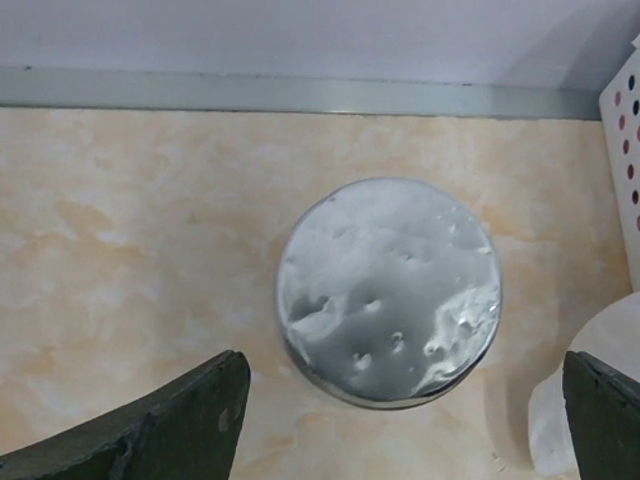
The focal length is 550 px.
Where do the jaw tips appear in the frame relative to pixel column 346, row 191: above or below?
below
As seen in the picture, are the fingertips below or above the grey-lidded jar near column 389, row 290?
below
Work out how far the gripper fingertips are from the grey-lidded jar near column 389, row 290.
roughly 26 millimeters
